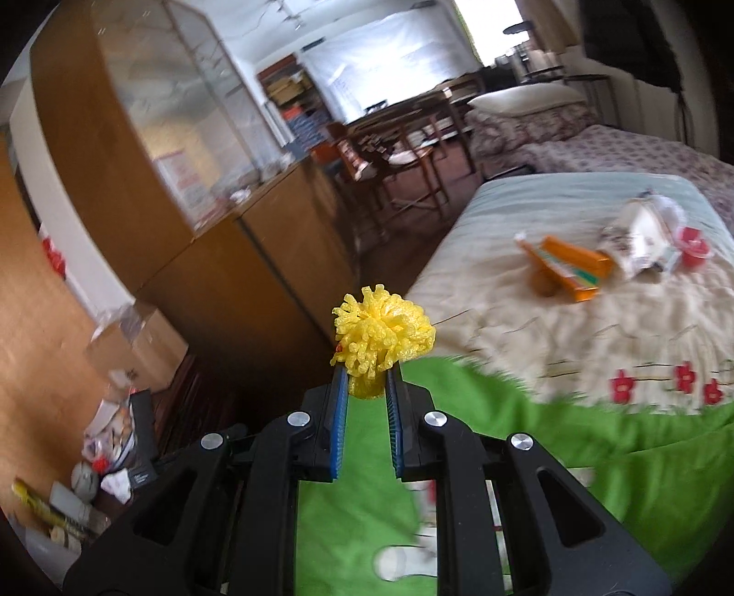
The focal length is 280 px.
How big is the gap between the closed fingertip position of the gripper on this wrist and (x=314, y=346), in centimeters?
74.8

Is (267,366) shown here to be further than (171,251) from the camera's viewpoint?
Yes

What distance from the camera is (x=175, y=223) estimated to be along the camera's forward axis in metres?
0.60

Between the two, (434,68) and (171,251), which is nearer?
(171,251)

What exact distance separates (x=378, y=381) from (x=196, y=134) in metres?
1.06

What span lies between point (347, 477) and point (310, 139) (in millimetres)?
3903

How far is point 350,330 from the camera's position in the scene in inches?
4.72

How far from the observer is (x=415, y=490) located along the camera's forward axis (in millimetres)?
139

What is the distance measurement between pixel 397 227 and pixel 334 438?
185.4 centimetres

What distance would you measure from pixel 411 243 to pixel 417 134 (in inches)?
93.57

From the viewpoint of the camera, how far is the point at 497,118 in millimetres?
1182

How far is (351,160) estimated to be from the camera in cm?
147.1

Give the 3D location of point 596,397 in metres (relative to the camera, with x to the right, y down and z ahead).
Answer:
(0.171, 0.078, 0.150)

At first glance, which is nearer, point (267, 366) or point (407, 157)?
point (267, 366)

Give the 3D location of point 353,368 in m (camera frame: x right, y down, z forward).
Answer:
(-0.006, 0.031, 0.112)

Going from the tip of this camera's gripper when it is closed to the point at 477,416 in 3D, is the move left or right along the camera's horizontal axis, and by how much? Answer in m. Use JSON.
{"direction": "right", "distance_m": 0.078}

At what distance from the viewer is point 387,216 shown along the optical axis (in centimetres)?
196.1

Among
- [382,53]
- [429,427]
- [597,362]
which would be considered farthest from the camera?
[382,53]

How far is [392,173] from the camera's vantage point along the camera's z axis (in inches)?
56.62

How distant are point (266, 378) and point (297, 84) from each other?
3694 millimetres

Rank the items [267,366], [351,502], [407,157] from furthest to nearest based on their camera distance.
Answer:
[407,157] > [267,366] > [351,502]

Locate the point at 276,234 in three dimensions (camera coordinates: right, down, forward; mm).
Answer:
(-260, -168, 765)

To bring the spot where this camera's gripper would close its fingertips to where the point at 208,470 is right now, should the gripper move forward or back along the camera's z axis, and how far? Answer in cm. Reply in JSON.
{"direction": "back", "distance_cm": 7.7}

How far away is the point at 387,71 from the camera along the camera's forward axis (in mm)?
2632

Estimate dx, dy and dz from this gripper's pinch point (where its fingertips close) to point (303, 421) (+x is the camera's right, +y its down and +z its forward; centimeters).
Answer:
(-2.0, 0.1, -5.4)

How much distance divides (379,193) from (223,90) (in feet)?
4.85

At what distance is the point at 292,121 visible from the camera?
317.6 cm
